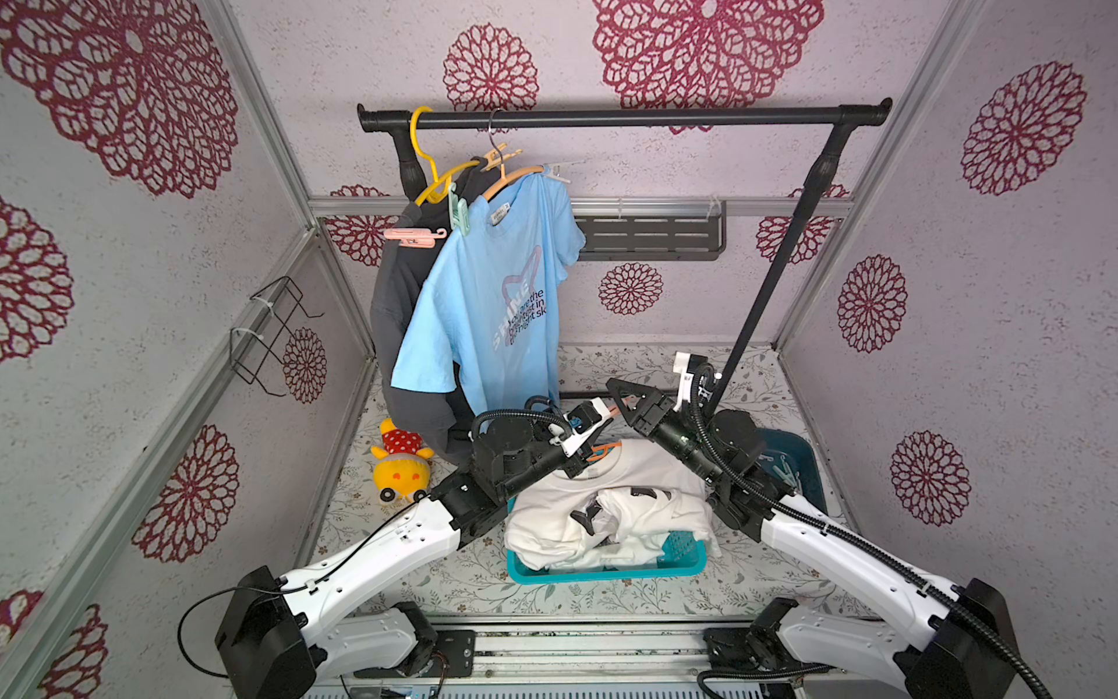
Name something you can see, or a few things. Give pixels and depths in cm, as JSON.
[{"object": "yellow plastic hanger", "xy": [441, 187], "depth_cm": 62.0}, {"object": "grey clothespin", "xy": [555, 172], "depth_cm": 68.8}, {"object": "mint green clothespin", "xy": [458, 206], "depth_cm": 49.8}, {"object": "beige clothespin", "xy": [492, 158], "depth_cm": 69.3}, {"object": "dark grey t-shirt", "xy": [399, 274], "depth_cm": 56.9}, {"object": "wooden hanger metal hook", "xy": [505, 179], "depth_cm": 58.7}]
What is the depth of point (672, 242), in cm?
95.1
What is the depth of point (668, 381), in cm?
116.1
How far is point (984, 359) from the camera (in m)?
0.688
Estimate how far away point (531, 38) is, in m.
0.734
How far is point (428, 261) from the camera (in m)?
0.537
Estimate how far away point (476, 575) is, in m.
0.844
